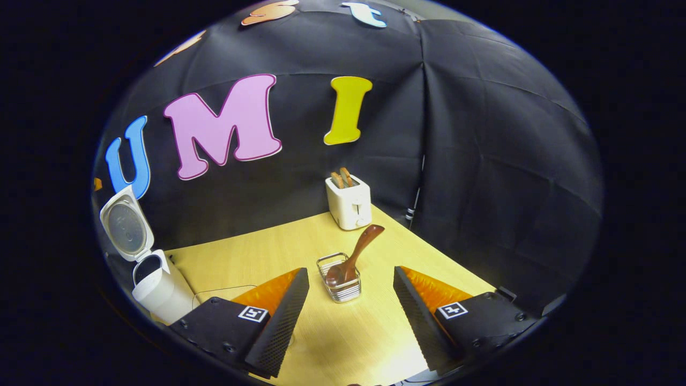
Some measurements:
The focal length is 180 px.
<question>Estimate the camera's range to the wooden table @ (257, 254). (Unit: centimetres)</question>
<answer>Around 51.5 cm</answer>
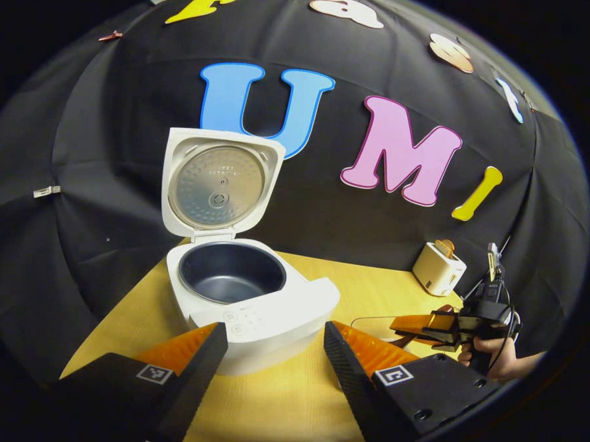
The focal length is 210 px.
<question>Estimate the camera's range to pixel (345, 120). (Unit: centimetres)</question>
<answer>Around 46.6 cm</answer>
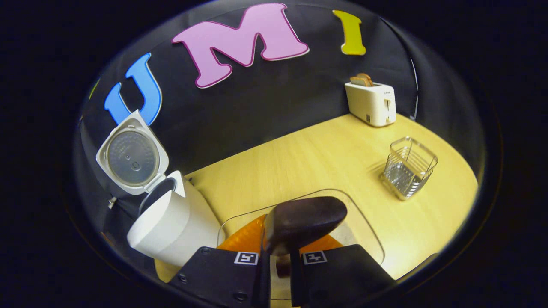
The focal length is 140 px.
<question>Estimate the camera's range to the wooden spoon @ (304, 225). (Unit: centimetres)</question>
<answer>Around 5.2 cm</answer>
